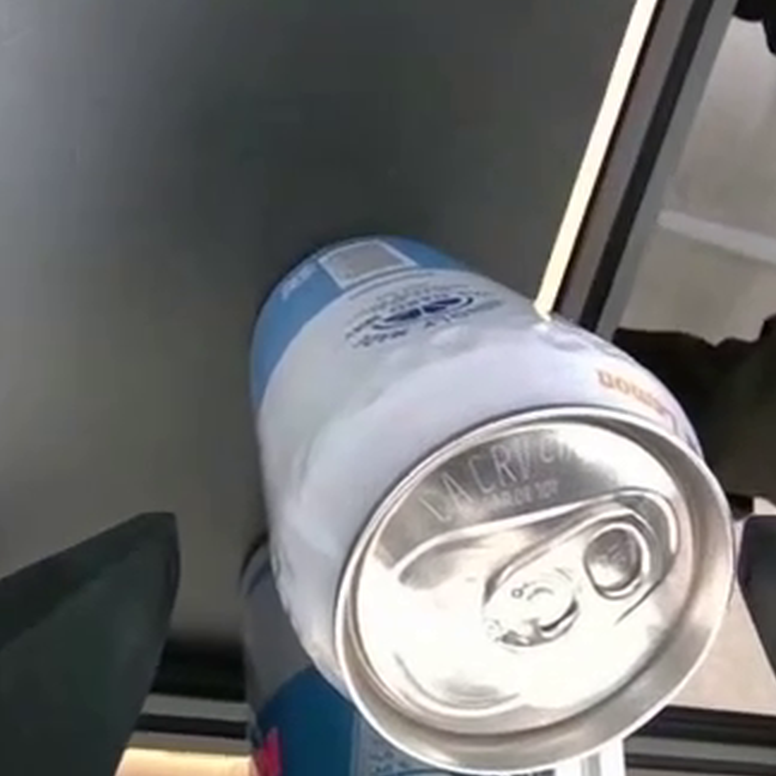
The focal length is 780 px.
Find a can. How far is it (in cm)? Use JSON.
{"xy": [499, 511], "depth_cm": 9.9}
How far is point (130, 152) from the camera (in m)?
0.183
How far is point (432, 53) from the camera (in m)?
0.190
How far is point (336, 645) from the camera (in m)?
0.099
